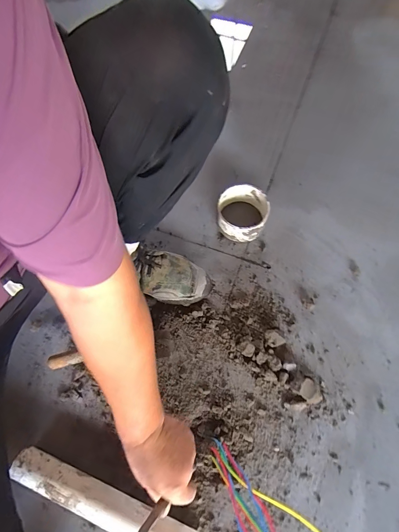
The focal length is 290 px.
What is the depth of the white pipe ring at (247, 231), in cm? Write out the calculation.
Edge pixels: (243, 184), (243, 243)
Real span ≈ 13.1 cm
Span in the image = 243 - 184 = 59 px
Distance = focal length × real span / span in the image = 290 × 13.1 / 59 = 64.4 cm
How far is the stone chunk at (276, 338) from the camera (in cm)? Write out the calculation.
Edge pixels: (265, 339), (285, 339)
Real span ≈ 4.0 cm
Span in the image = 285 - 265 = 20 px
Distance = focal length × real span / span in the image = 290 × 4.0 / 20 = 58.0 cm
